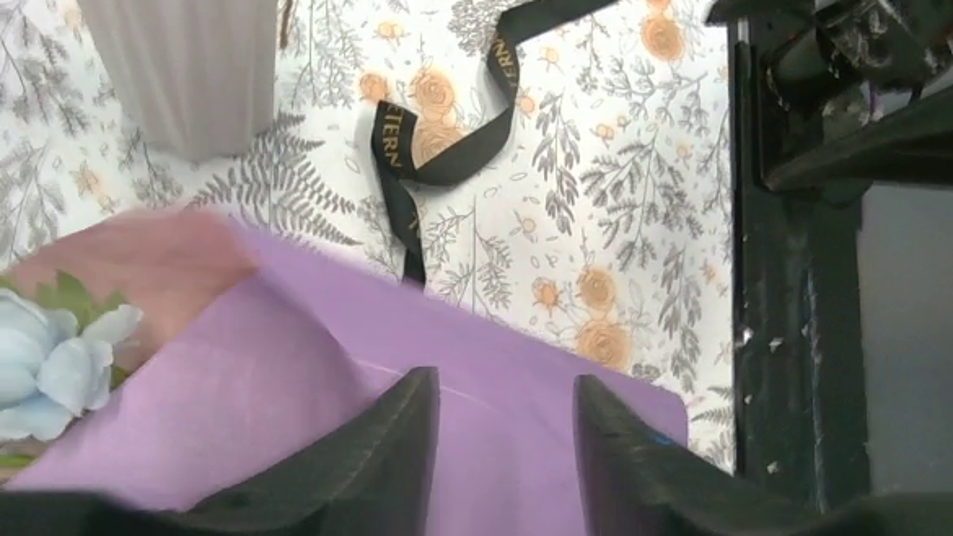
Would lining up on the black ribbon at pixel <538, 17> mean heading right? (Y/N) Y
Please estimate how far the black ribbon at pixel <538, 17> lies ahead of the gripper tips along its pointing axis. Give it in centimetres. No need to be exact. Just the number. 38
